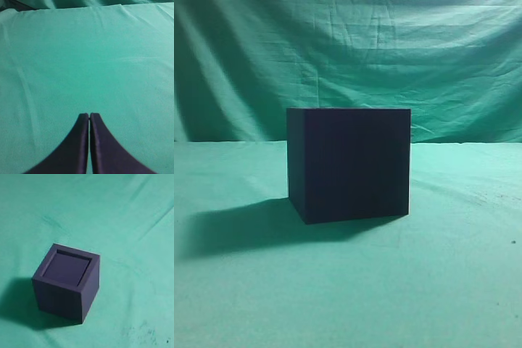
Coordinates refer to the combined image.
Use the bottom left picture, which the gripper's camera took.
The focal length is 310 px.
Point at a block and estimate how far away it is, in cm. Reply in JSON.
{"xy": [66, 269], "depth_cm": 47.3}
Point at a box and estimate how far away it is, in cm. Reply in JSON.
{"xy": [60, 299], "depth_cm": 47.5}
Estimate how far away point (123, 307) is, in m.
0.521
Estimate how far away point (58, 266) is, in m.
0.478
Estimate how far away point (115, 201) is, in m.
0.699
